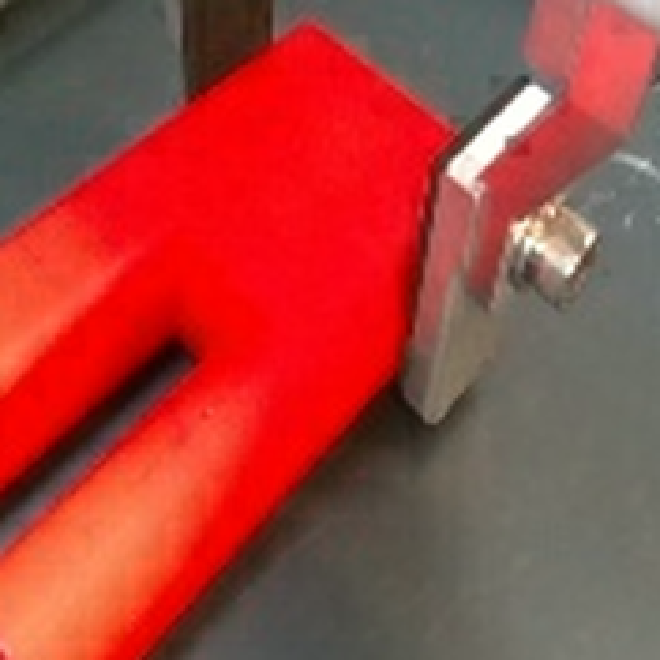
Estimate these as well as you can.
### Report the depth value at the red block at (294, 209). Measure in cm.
about 14.1 cm

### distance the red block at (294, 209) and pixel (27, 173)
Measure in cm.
about 6.3 cm

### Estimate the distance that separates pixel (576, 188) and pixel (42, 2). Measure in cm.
about 13.0 cm

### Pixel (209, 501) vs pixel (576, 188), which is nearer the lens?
pixel (209, 501)

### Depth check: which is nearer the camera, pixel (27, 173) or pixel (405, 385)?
pixel (405, 385)

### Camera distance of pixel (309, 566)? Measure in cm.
about 12.5 cm

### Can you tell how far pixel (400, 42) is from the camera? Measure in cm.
about 20.3 cm

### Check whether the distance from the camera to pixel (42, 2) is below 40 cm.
yes

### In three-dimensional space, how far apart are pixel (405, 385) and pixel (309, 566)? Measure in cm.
about 3.0 cm

